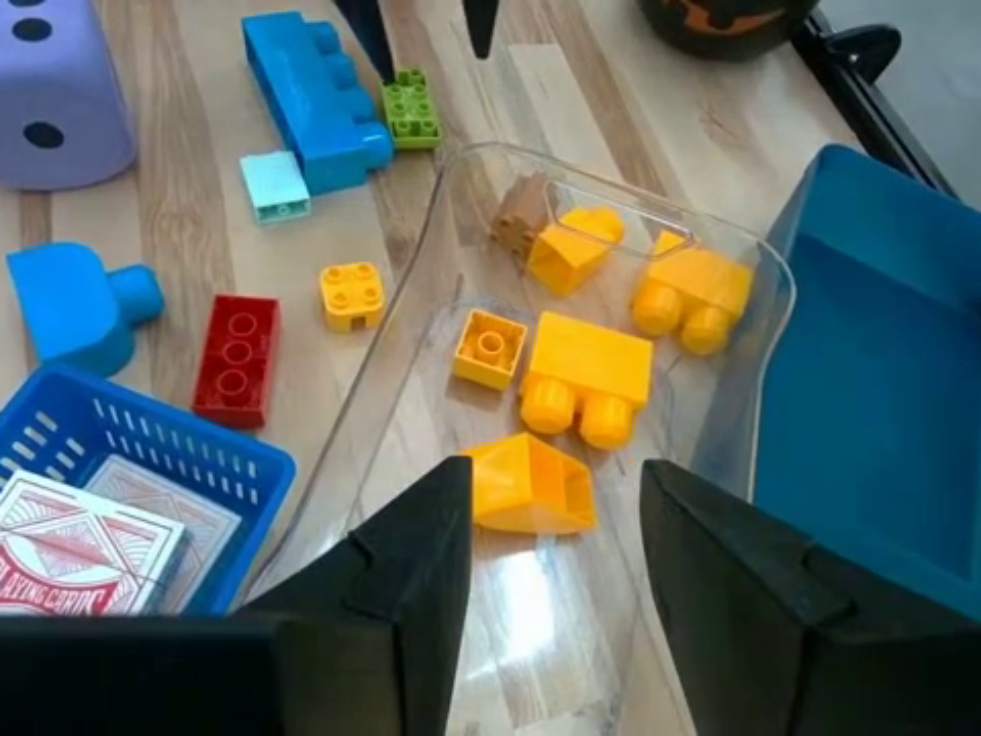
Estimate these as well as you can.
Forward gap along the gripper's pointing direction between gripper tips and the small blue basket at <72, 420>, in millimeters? 162 mm
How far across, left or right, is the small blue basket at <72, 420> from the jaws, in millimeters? 193 mm to the left
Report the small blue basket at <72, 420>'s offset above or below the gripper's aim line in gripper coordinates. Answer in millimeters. 62 mm down
